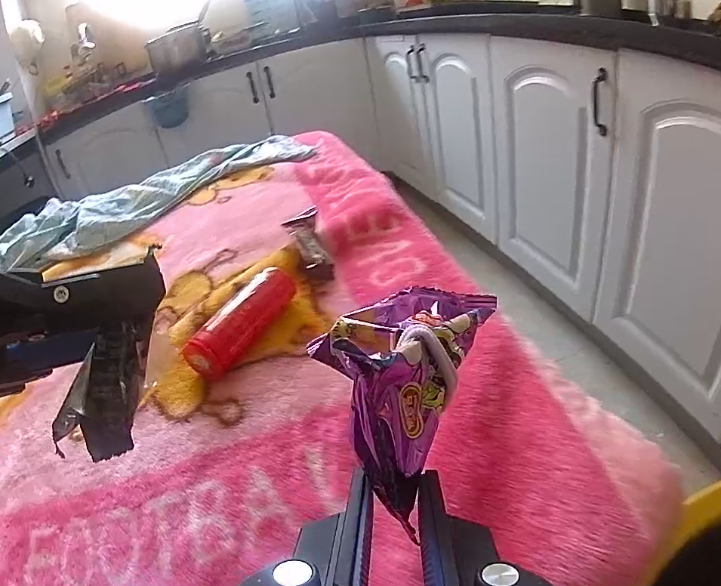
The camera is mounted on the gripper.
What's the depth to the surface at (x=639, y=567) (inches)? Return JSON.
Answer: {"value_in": 5.7}
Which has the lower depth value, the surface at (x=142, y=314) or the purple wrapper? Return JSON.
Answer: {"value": "purple wrapper"}
